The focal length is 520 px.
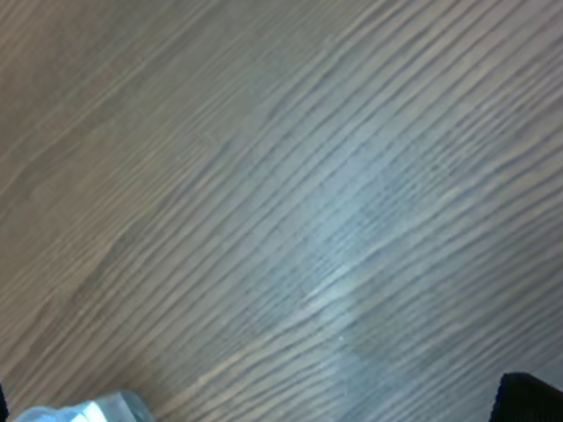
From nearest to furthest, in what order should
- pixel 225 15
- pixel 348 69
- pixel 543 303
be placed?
pixel 543 303 → pixel 348 69 → pixel 225 15

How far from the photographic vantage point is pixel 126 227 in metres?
0.382

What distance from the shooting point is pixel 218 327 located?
359 mm

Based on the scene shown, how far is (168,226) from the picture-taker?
14.69 inches

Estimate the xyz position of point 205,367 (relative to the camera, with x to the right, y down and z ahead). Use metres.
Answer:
(-0.054, 0.110, 0.359)

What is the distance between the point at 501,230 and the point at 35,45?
38.0 cm

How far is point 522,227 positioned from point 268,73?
0.623 ft

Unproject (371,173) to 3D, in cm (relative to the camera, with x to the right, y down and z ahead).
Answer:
(5.7, -2.4, 33.8)

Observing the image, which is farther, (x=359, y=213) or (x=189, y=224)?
(x=189, y=224)

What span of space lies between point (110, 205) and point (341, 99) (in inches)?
7.46

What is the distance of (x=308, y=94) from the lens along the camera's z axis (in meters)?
0.352

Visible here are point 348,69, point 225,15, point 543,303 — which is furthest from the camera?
point 225,15

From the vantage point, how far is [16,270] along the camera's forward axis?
0.406 meters

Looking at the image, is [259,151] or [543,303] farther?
[259,151]

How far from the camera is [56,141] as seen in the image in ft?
1.321

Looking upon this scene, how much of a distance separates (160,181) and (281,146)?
9.4 centimetres

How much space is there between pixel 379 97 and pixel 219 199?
5.03 inches

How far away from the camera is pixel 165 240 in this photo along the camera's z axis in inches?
14.68

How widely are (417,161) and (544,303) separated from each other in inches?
4.35

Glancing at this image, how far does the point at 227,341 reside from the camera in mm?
356

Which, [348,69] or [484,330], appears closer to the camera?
[484,330]

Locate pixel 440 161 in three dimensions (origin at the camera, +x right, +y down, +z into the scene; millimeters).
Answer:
(98, -31, 328)

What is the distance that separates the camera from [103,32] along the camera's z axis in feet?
1.301
